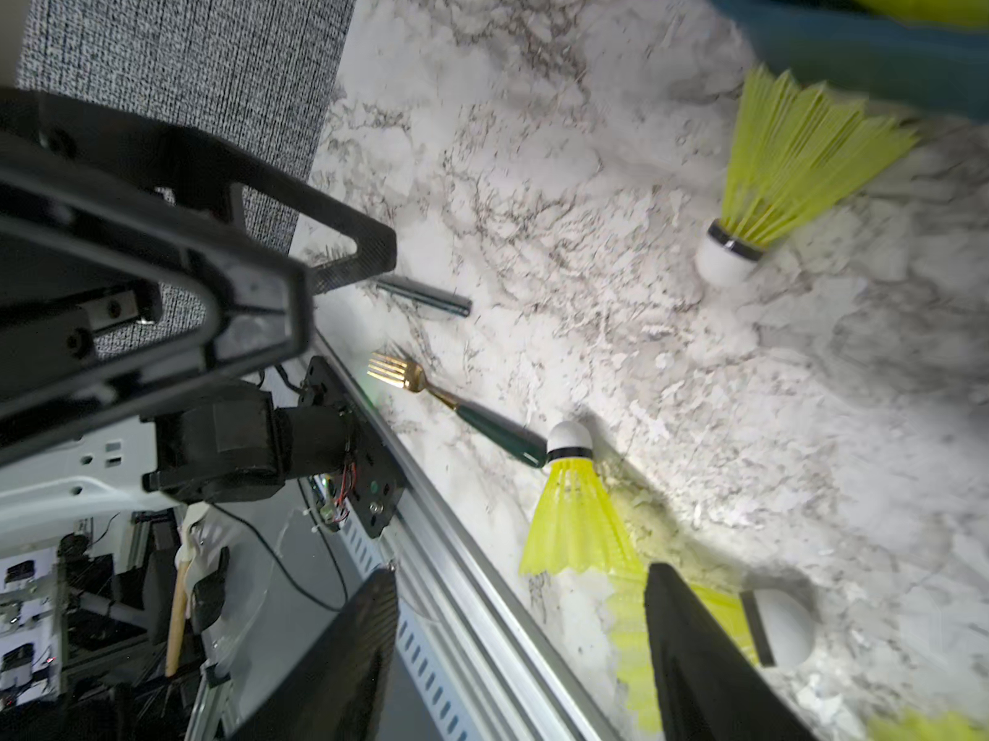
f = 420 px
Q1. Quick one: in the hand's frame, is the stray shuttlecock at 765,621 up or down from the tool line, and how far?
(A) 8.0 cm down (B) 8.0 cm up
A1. A

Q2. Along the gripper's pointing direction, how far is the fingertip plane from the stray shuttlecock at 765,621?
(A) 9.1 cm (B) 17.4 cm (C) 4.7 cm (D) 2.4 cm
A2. C

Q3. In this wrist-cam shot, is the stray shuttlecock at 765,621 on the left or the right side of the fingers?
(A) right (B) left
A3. A

